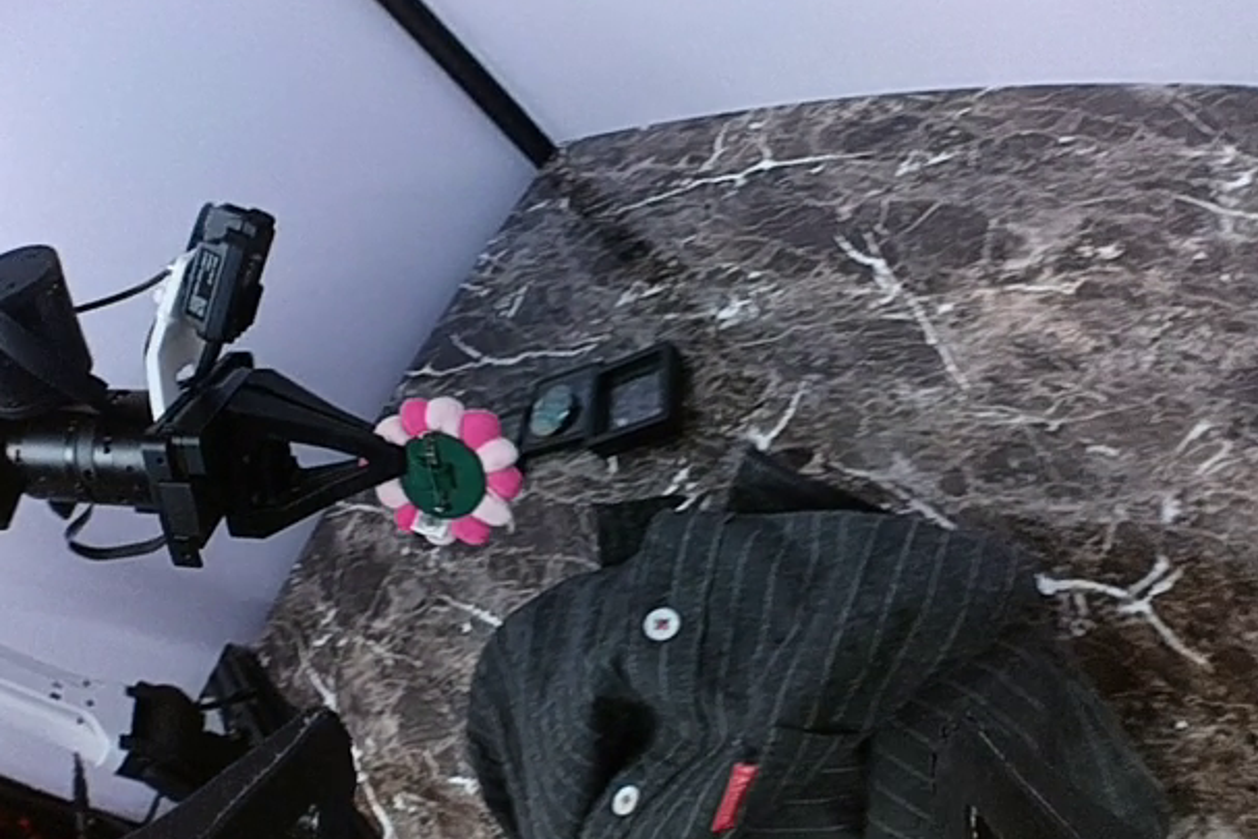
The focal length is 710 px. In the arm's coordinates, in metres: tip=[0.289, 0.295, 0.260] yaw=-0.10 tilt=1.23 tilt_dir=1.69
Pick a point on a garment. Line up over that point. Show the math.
Garment: pixel (716, 713)
Going straight down, the gripper lands at: (912, 828)
Gap right in the picture ≈ -0.048 m
Gap up in the picture ≈ 0.043 m
Picture right, in the arm's axes = (cos(yaw), sin(yaw)) = (cos(-0.10), sin(-0.10)) = (0.995, -0.100)
Picture up, in the arm's axes = (-sin(yaw), cos(yaw)) = (0.100, 0.995)
Move = gap right × picture right + gap up × picture up = -0.048 × (0.995, -0.100) + 0.043 × (0.100, 0.995) = (-0.043, 0.048) m
Target = tip + move = (0.289, 0.295) + (-0.043, 0.048) = (0.246, 0.343) m
Length of the move = √((-0.043)² + 0.048²) = 0.064 m
Already lined up (within 0.02 m)? 0.064 ≥ 0.02, so no
